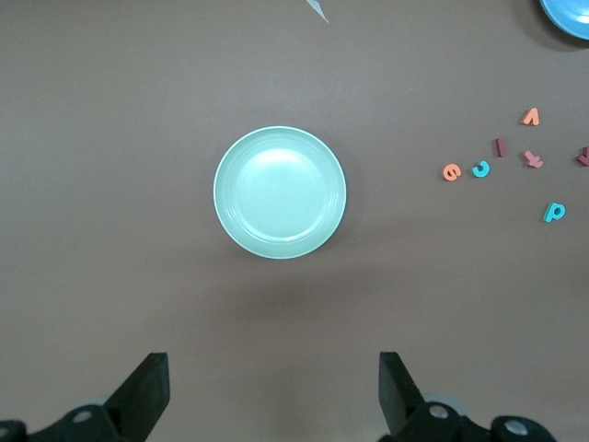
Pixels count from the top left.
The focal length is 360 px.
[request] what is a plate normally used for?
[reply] serving food
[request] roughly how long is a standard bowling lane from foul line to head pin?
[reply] It's about 18.3 m, or 60 feet.
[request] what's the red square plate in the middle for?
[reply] it's round and mint green, not red or square
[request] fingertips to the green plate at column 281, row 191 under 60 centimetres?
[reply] yes
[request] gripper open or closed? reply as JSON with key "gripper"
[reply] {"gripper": "open"}
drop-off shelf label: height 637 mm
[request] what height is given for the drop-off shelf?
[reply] The drop-off shelf height is given as 637 mm.
